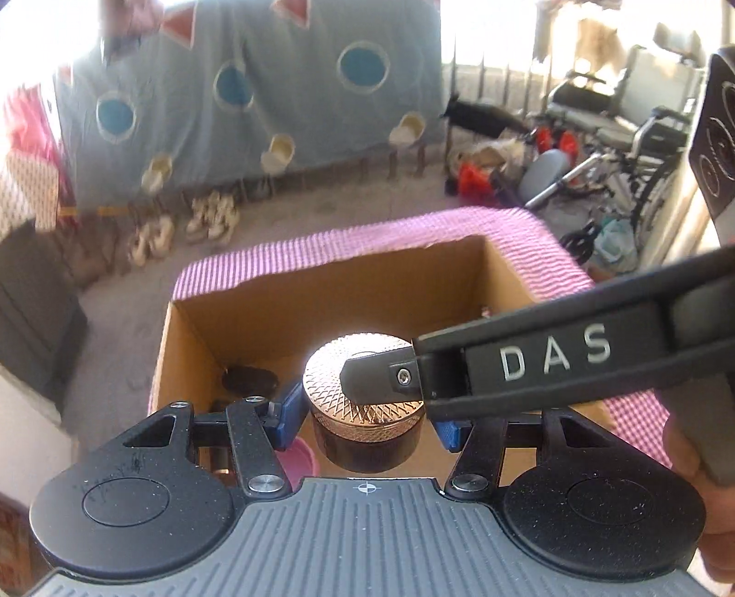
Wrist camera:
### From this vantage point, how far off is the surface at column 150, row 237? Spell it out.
One hundred twenty-seven centimetres

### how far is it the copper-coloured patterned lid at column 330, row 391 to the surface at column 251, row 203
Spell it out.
One hundred fifty-seven centimetres

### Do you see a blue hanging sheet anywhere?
Yes

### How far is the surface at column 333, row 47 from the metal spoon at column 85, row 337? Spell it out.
Not found

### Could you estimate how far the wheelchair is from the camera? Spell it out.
Ninety centimetres

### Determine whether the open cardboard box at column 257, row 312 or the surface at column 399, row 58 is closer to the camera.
The open cardboard box at column 257, row 312

